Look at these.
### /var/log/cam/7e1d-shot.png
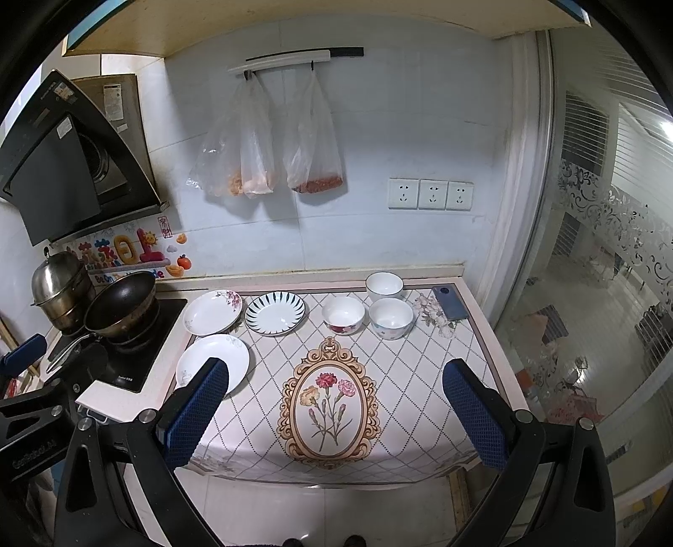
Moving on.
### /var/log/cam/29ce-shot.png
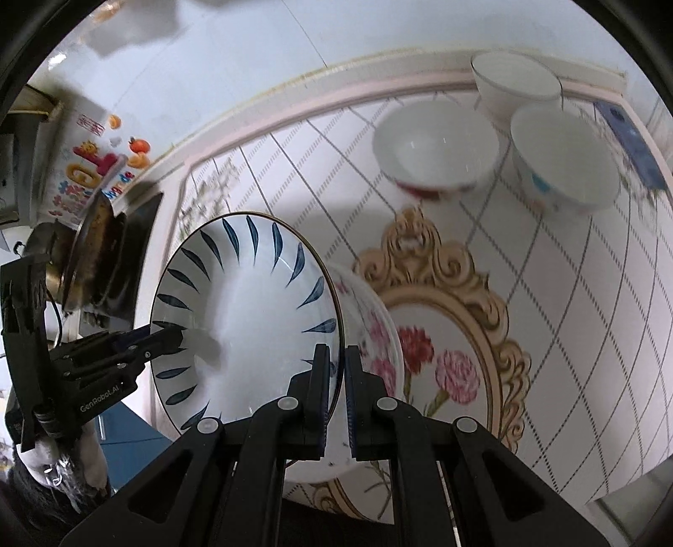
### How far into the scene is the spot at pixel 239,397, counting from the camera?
roughly 169 mm

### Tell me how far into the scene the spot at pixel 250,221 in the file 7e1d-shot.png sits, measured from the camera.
roughly 736 mm

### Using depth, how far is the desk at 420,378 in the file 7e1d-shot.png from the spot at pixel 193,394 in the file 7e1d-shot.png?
roughly 560 mm

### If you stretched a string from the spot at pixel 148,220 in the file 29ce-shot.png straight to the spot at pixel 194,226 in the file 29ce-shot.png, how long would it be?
roughly 230 mm

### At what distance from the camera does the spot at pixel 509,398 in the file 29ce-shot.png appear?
roughly 165 mm

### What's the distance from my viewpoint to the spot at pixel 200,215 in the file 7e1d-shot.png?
roughly 713 mm

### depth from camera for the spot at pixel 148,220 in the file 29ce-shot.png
roughly 475 mm

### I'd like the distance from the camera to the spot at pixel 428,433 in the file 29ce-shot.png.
roughly 60 mm

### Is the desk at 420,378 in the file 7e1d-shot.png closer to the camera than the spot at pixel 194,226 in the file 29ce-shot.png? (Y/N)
N

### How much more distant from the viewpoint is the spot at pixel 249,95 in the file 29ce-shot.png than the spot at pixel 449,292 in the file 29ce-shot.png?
roughly 125 mm

